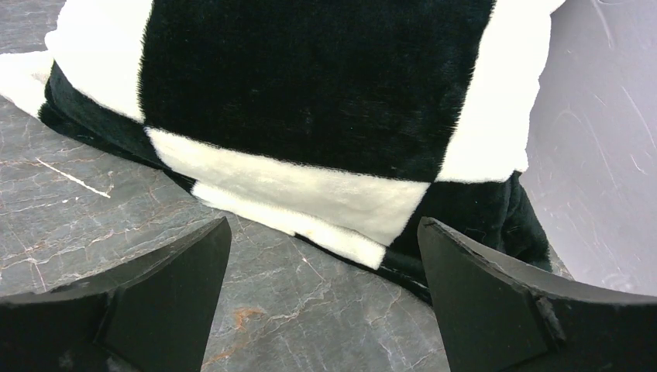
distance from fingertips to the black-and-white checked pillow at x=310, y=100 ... 0.062 meters
